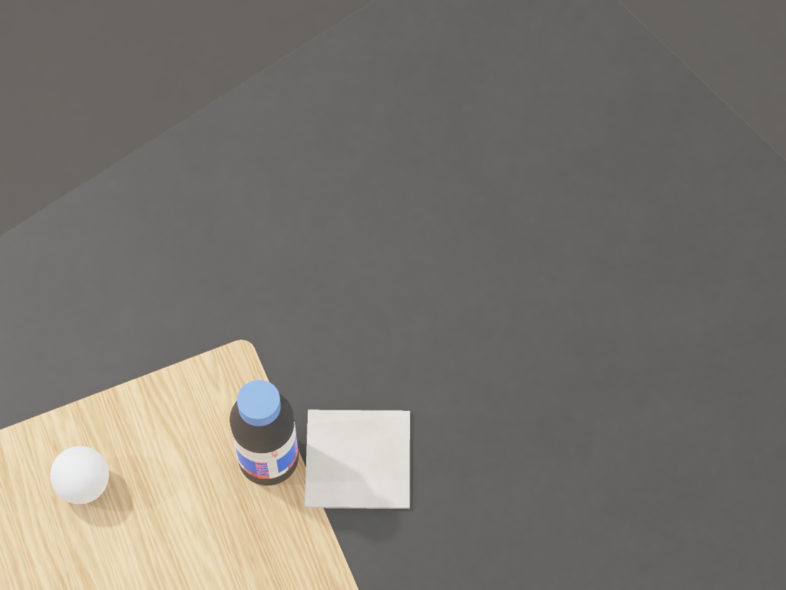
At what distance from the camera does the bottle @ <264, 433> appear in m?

1.17 m

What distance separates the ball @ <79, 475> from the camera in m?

1.20 m

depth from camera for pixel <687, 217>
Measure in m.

1.35 m

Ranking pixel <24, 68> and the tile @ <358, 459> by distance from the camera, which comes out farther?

pixel <24, 68>

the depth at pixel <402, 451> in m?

1.25 m

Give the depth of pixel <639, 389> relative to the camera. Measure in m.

1.28 m

